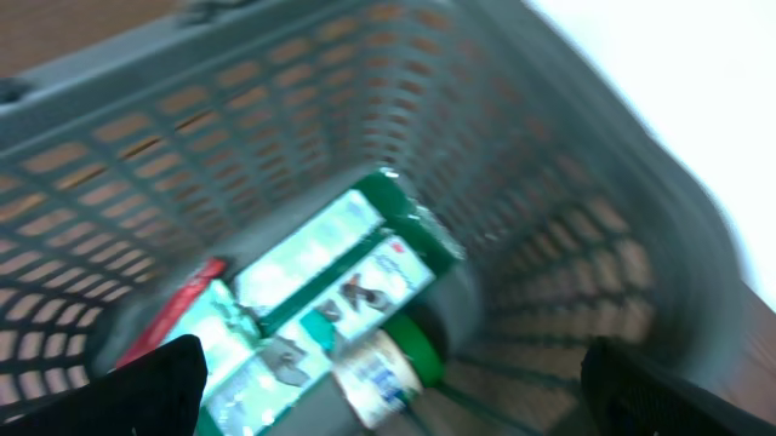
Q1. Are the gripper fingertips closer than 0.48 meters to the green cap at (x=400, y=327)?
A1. yes

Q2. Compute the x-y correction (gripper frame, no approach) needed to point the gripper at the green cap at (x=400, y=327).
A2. 0.009 meters right and 0.176 meters down

